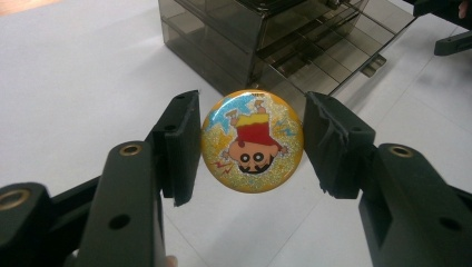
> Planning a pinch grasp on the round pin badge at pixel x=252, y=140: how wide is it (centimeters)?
About 4.1 centimeters
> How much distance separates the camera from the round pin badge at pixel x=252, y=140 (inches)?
About 3.7 inches
